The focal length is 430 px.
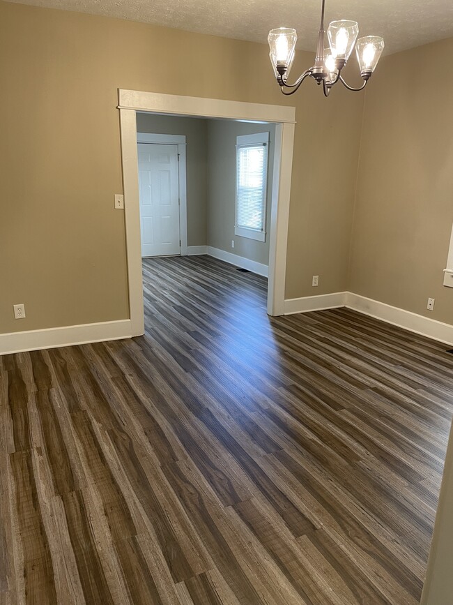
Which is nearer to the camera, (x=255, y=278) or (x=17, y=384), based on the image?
(x=17, y=384)

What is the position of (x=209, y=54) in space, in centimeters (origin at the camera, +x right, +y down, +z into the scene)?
(-15, -222, 386)

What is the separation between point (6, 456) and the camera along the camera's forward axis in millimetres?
2369

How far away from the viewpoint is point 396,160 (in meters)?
4.42

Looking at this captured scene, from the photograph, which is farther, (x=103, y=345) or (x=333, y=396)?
(x=103, y=345)

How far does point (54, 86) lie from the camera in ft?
11.2

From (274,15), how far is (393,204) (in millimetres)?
2176

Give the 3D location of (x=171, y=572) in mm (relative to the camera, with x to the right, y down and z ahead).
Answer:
(-213, 1049, 1679)

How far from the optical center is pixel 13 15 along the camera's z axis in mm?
3186

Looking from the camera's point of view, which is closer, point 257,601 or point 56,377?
point 257,601

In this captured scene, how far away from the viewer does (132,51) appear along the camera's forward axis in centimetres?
359

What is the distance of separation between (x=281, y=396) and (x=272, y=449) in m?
0.64

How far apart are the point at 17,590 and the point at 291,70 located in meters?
4.48

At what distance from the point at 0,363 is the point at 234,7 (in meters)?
3.28

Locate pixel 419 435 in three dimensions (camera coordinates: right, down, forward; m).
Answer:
(1.17, 0.81, 2.62)

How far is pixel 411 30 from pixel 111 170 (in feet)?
9.15

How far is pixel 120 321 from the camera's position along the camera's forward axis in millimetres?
4102

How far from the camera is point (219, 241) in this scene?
816 cm

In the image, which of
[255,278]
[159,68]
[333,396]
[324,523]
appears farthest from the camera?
[255,278]

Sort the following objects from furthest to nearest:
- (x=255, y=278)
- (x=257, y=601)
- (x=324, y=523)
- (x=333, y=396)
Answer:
(x=255, y=278)
(x=333, y=396)
(x=324, y=523)
(x=257, y=601)

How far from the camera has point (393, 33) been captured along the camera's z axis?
12.1 feet

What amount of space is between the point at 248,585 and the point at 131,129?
3.42 meters

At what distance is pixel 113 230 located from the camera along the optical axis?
389 cm
